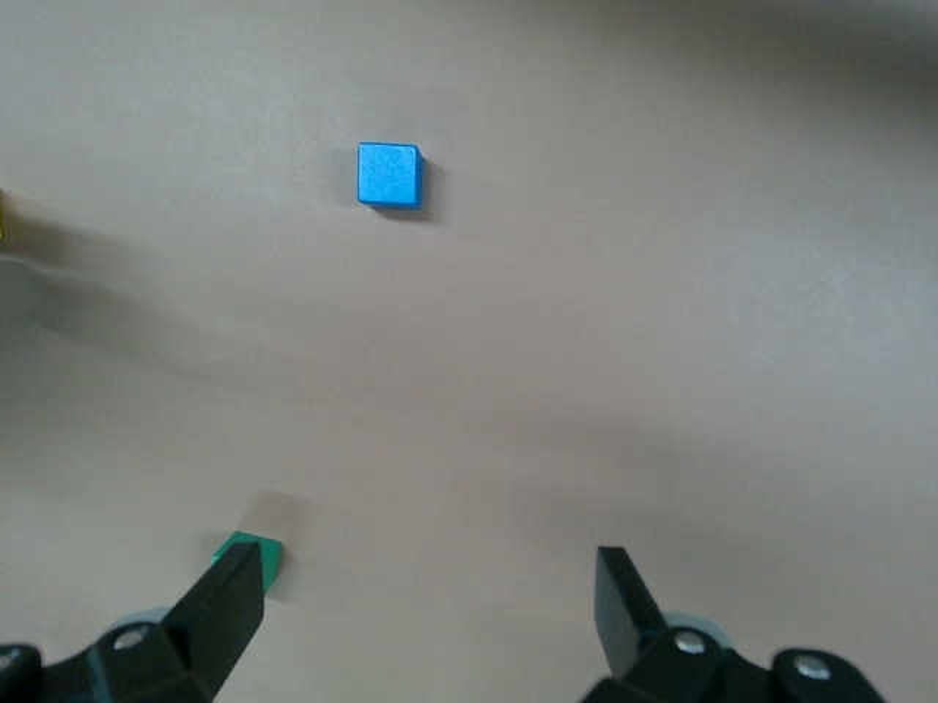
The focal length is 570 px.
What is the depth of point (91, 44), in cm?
50.3
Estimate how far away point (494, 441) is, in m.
0.560
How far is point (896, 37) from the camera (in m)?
0.489
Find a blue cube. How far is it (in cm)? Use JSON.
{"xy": [389, 167], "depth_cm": 46.8}
